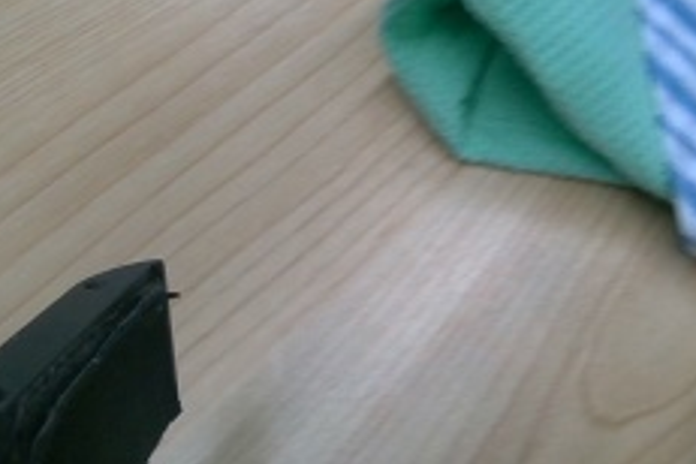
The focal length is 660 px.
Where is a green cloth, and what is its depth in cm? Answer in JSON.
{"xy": [510, 28], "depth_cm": 14.1}
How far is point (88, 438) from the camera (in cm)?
7.1
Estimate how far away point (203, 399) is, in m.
0.130
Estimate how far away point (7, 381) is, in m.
0.063
